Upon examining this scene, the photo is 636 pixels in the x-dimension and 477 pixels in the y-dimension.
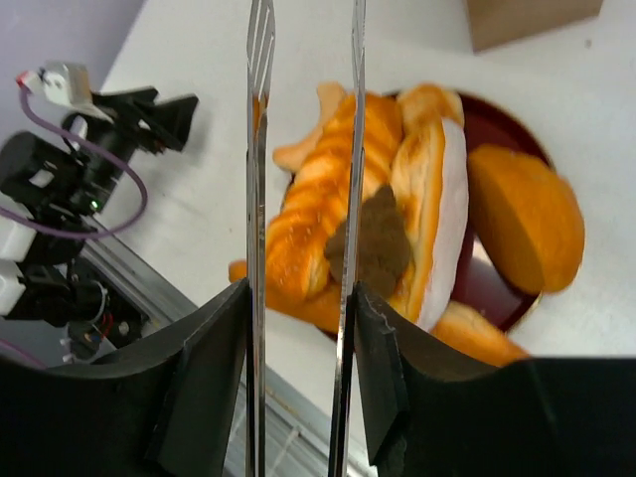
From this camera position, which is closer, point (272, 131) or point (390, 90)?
point (390, 90)

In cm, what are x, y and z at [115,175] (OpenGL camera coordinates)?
(-26.3, 9.0, -50.1)

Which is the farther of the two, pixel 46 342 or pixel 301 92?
pixel 46 342

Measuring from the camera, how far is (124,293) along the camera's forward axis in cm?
61.3

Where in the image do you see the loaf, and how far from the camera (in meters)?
(309,209), 0.379 meters

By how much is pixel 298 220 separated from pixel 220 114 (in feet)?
0.99

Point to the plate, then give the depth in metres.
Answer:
(497, 119), 0.403 metres

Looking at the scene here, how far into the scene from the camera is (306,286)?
0.36 metres

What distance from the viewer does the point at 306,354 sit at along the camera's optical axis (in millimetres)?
466

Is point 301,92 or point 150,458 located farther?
point 301,92

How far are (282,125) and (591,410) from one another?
0.54 m

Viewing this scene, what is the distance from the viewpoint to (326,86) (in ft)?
1.47

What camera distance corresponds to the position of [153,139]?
0.51 m

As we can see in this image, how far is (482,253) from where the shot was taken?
39.9cm

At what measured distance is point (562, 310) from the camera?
36.5 centimetres

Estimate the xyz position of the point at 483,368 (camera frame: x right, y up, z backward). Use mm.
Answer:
(29, -22, -68)

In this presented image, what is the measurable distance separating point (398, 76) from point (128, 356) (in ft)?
1.57

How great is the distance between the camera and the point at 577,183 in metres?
0.38

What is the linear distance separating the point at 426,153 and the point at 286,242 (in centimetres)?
15.2
